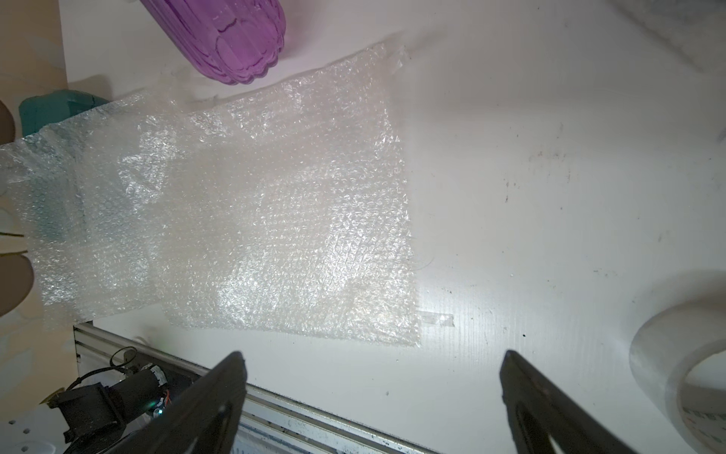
Q1. How far into the scene is the bubble wrap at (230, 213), counting from the camera?
A1. 35 cm.

Q2. I need to center on the bubble wrap. Shift left or right?
A2. Left.

